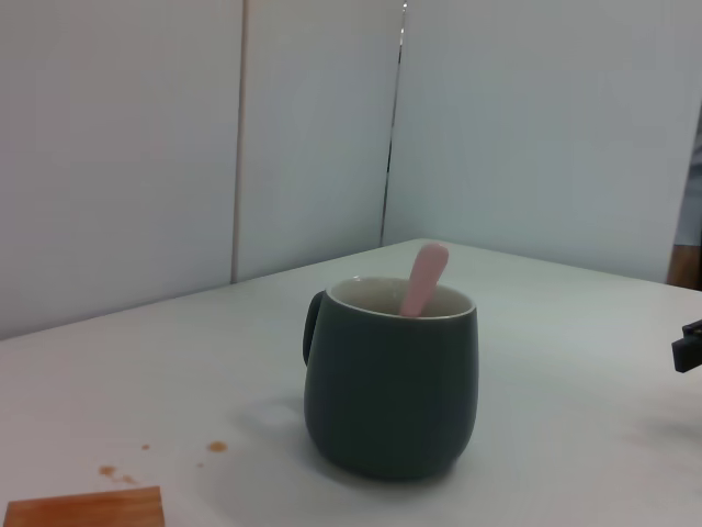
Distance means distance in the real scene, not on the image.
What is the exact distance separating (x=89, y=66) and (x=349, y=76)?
1.189 ft

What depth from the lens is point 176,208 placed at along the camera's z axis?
1.914 feet

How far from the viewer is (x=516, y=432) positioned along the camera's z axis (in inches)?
15.99

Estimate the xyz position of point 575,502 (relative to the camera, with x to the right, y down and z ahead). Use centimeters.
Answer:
(11.6, 11.8, 33.7)

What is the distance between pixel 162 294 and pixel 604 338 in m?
0.39

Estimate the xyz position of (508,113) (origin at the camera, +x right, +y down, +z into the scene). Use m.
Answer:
(0.210, -0.195, 0.855)

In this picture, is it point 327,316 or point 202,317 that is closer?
point 327,316

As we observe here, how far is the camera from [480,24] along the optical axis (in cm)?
84.8

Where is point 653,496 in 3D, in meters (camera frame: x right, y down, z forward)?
(0.159, 0.119, 0.347)

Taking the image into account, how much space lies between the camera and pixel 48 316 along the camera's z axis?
509 mm

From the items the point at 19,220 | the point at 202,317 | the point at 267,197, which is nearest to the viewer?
the point at 19,220

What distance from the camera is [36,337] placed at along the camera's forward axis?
498 millimetres

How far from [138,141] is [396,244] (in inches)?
18.64

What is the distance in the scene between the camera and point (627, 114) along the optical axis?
2.601ft

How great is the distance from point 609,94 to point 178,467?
2.222 feet

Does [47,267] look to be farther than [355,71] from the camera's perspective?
No

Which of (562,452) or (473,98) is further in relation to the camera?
(473,98)

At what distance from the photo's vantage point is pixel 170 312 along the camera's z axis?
57.7 centimetres

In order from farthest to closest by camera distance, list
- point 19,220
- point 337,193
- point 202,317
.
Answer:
1. point 337,193
2. point 202,317
3. point 19,220

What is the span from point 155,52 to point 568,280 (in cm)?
52.8

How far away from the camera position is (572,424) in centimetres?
42.2

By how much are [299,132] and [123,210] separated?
0.799 feet

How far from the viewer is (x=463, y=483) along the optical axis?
13.62 inches
